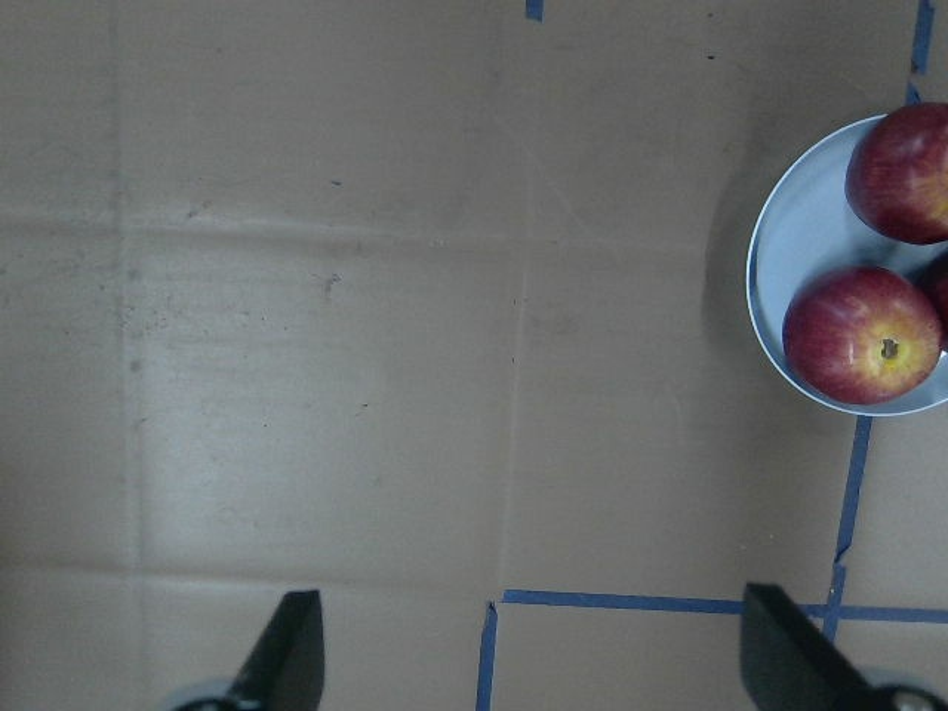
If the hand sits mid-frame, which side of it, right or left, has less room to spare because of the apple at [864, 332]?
Right.
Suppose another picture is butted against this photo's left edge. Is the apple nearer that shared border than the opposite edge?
No.
